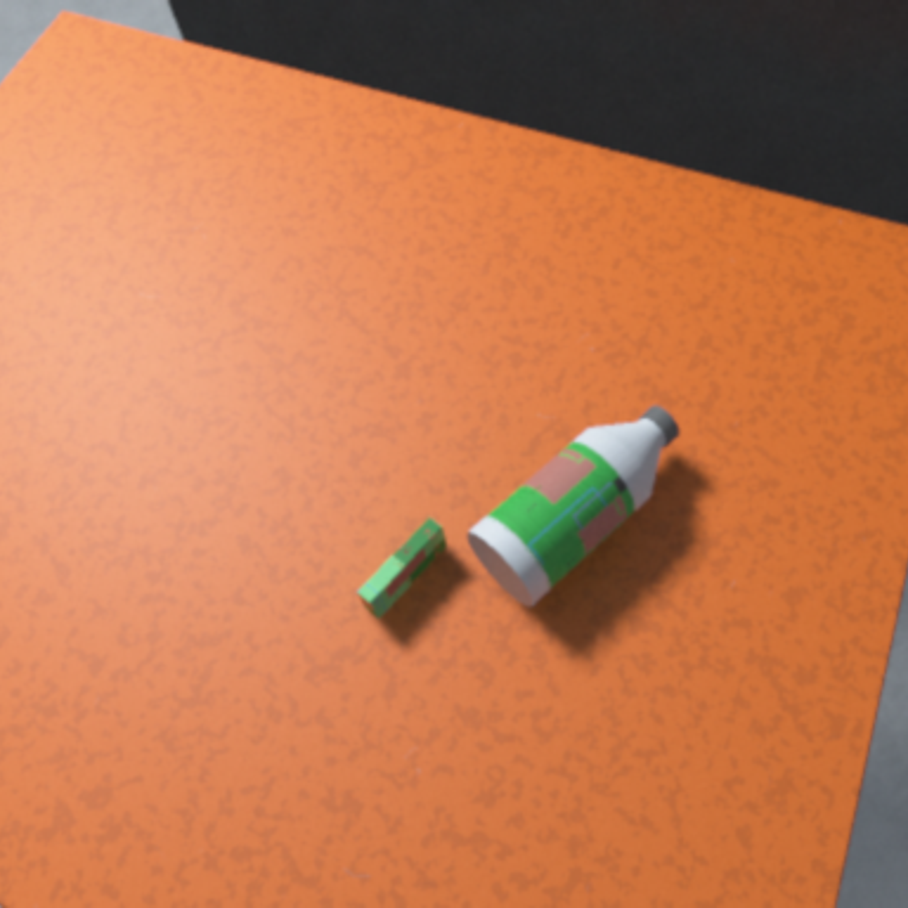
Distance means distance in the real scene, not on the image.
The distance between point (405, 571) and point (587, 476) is 14.4 cm.
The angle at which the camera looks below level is 61 deg.
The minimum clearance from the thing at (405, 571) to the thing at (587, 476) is 1.9 cm.
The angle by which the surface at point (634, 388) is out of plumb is 90 deg.
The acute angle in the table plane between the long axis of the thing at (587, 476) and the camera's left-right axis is 42 deg.
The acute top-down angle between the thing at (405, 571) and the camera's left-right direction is 48 deg.
